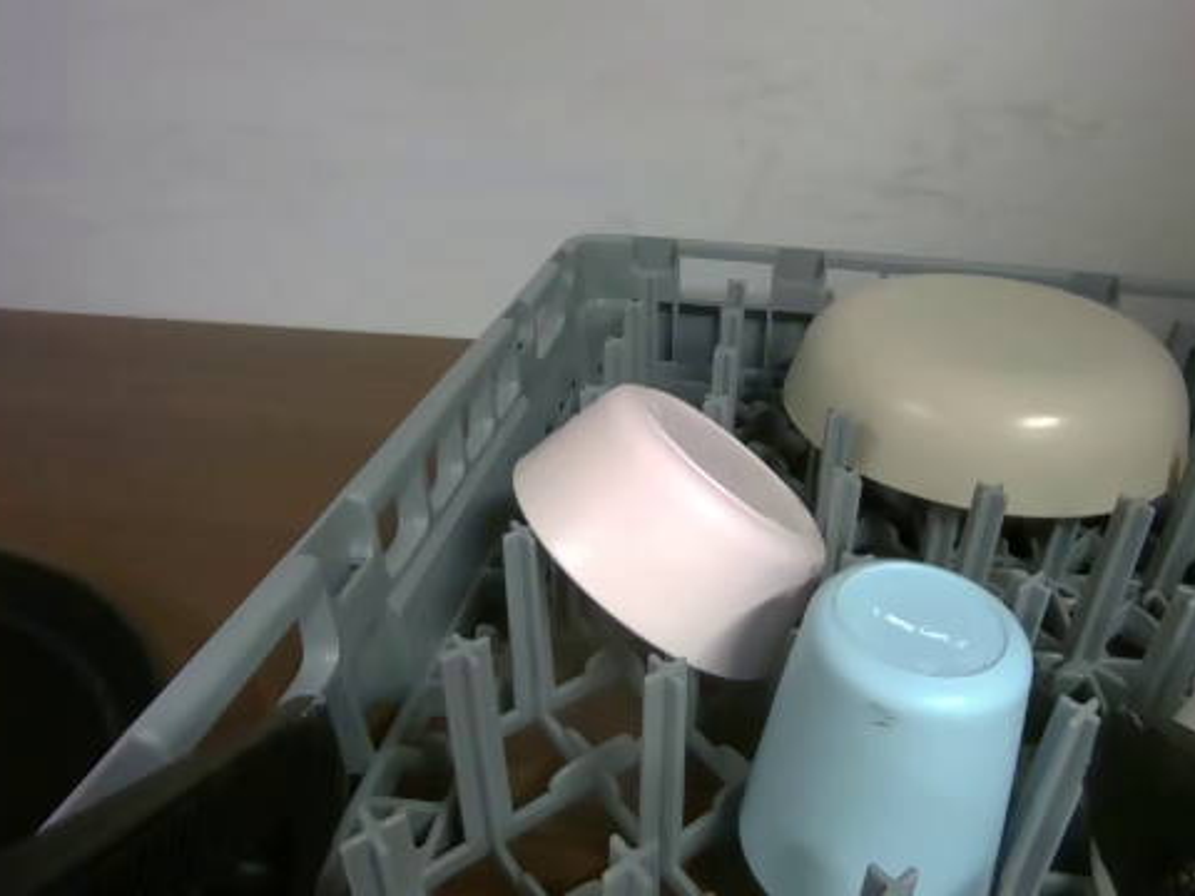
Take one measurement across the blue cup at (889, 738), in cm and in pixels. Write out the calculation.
Actual size: about 6.4 cm
Endpoints: (769, 712), (1017, 767)
Size in pixels = sqrt((1017 - 769)^2 + (767 - 712)^2) = 254 px
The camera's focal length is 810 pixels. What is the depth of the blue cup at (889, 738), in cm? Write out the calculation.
Depth = focal length * actual size / size in pixels = 810 * 6.4 / 254 = 20.4 cm
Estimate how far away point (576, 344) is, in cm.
51.2
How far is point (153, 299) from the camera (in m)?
0.625
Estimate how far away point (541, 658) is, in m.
0.279
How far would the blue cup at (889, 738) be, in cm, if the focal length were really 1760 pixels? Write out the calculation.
Depth = focal length * actual size / size in pixels = 1760 * 6.4 / 254 = 44.3 cm
